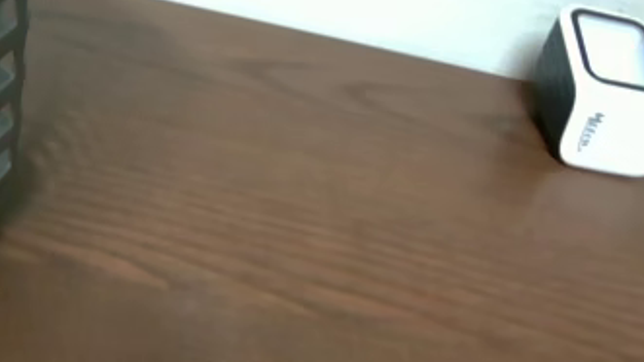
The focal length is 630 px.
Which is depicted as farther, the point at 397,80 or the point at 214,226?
the point at 397,80

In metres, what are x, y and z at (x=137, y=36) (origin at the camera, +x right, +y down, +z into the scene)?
(-0.150, -0.117, 0.513)

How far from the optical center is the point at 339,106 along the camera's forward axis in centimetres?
49.2

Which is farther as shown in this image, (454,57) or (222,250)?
(454,57)

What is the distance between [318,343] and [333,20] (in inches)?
14.59

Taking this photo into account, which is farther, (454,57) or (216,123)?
(454,57)

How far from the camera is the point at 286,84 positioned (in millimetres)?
500

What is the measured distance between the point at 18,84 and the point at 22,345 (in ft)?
0.363

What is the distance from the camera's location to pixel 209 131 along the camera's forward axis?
0.425 m

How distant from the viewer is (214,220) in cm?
35.2

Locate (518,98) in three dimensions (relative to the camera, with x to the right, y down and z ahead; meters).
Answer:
(0.177, -0.074, 0.579)

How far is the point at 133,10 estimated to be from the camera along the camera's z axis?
1.815 ft

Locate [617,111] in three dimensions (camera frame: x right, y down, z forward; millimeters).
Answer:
(213, -49, 461)

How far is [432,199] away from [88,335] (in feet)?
0.770

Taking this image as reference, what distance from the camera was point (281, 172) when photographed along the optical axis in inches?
15.92

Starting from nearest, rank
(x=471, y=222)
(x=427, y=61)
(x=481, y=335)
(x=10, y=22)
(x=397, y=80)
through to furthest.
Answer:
1. (x=10, y=22)
2. (x=481, y=335)
3. (x=471, y=222)
4. (x=397, y=80)
5. (x=427, y=61)

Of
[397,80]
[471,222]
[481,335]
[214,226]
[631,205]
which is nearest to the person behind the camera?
[481,335]

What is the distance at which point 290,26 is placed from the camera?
59.7cm

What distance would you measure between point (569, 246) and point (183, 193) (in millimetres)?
245

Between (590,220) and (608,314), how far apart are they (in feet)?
0.303

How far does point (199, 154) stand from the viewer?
0.399m

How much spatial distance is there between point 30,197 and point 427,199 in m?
0.239

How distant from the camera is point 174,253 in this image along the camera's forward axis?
1.065 ft
